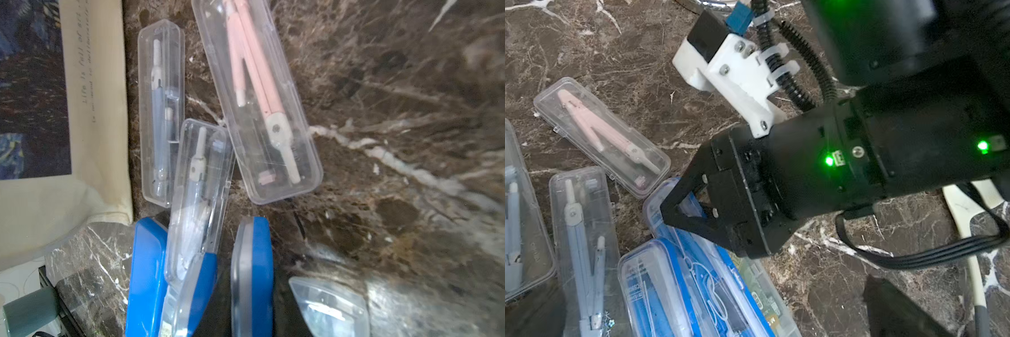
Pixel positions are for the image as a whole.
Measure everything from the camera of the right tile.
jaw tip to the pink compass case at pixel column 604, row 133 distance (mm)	223
